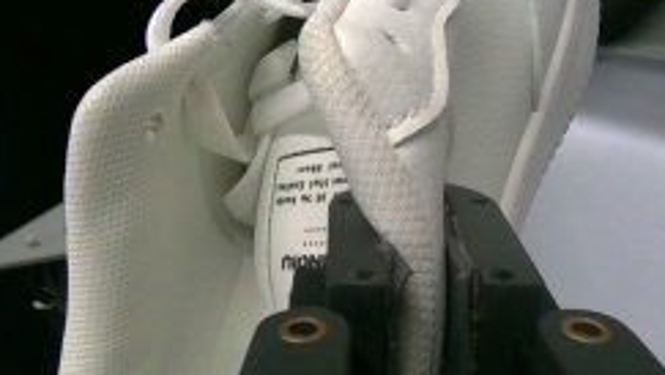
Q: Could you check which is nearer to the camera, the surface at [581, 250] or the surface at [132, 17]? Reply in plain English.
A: Checking the surface at [581, 250] against the surface at [132, 17], the one with less depth is the surface at [581, 250].
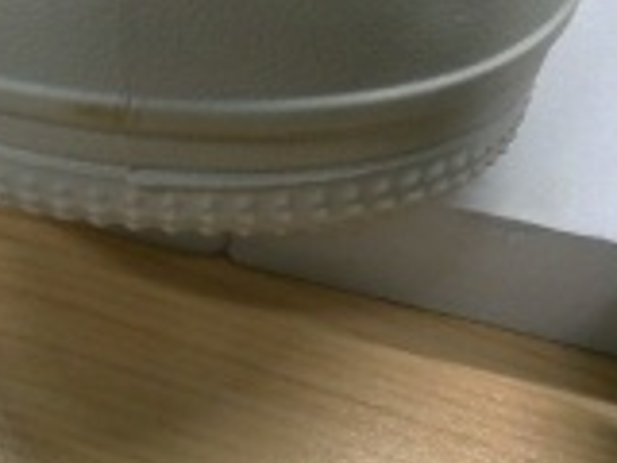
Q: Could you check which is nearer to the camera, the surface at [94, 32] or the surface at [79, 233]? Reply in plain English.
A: Checking the surface at [94, 32] against the surface at [79, 233], the one with less depth is the surface at [94, 32].
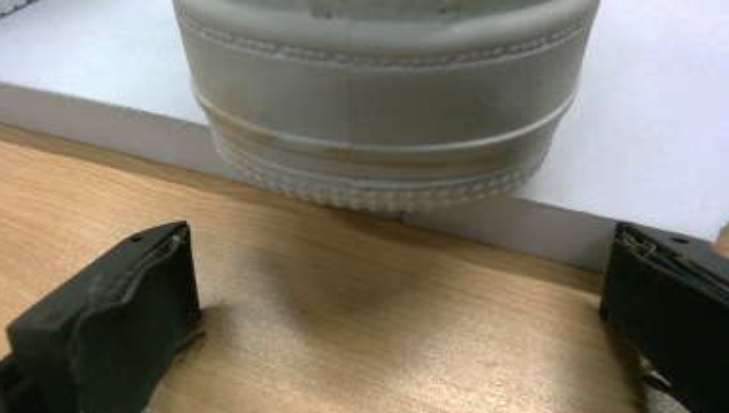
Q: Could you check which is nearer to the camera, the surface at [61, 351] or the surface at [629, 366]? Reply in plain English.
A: Checking the surface at [61, 351] against the surface at [629, 366], the one with less depth is the surface at [61, 351].
